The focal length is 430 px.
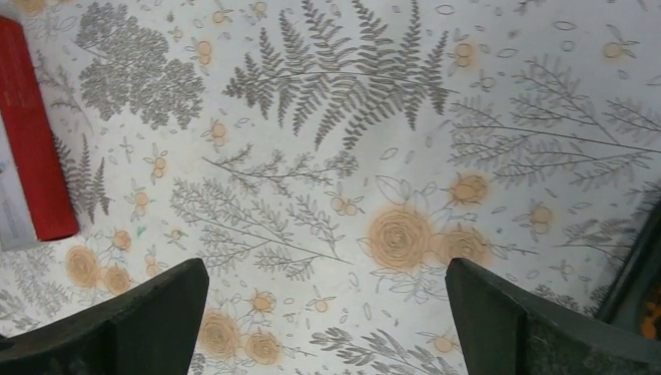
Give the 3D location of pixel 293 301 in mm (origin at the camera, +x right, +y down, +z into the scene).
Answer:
(-28, 86, 321)

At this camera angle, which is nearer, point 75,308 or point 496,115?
point 496,115

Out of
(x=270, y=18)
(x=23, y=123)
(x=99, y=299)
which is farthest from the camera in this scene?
(x=99, y=299)

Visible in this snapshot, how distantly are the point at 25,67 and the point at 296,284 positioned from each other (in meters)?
0.296

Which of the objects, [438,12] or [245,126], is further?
[245,126]

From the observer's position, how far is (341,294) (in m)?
0.308

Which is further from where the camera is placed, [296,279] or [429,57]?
[296,279]

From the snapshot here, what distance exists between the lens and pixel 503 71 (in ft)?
0.850

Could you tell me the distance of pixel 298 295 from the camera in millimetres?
319

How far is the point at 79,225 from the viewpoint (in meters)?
0.382

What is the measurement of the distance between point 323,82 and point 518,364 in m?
0.235

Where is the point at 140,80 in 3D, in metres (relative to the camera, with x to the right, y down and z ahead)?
(-0.149, -0.083, 0.343)

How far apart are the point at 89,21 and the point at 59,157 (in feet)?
0.392

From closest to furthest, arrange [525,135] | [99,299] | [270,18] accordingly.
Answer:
[525,135] < [270,18] < [99,299]

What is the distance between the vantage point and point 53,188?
0.367 meters

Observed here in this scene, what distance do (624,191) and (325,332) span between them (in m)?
0.212

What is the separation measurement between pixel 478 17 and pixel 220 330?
0.292 meters

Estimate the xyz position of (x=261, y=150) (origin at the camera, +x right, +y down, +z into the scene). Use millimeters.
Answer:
(-50, -26, 316)

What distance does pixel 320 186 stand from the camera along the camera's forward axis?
30.4 cm

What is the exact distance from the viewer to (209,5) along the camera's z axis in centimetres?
31.7

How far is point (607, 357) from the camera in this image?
0.207 ft

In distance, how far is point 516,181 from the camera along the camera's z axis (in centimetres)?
26.3

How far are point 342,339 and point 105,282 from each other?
22.3cm
